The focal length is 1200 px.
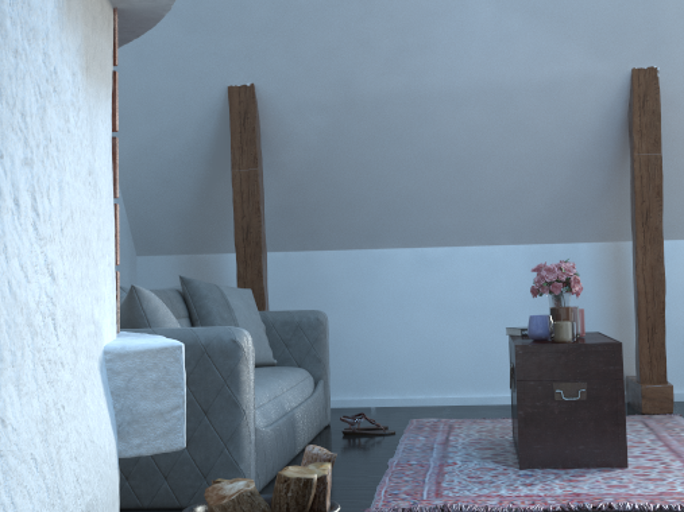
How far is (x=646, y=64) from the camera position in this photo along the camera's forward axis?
6365mm

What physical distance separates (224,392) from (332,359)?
321cm

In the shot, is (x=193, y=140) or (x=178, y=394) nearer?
(x=178, y=394)

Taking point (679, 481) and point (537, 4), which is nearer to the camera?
point (679, 481)

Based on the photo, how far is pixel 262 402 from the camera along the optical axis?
16.0ft

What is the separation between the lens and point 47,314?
1.87 m

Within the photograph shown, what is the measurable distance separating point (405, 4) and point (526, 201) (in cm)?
148

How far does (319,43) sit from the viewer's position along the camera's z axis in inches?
253

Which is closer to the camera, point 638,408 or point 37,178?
point 37,178

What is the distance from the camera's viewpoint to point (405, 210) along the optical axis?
7.12 metres

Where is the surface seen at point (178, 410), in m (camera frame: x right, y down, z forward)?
(-0.31, 0.29, 2.32)

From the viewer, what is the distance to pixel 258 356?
238 inches

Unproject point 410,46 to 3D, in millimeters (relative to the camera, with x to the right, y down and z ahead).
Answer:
(372, -1134, 6398)

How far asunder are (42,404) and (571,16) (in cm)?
497

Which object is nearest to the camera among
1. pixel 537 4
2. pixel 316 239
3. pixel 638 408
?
pixel 537 4

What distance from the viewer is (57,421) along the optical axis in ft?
5.93

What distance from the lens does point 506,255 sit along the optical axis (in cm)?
723

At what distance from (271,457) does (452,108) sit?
2678 mm

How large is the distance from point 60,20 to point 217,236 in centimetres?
531

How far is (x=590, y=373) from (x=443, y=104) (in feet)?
7.58

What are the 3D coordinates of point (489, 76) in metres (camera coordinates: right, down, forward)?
(0.81, -0.99, 6.48)

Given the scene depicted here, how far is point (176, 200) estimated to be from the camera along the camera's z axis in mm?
7182

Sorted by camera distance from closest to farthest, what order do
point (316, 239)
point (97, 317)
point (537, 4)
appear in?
point (97, 317)
point (537, 4)
point (316, 239)
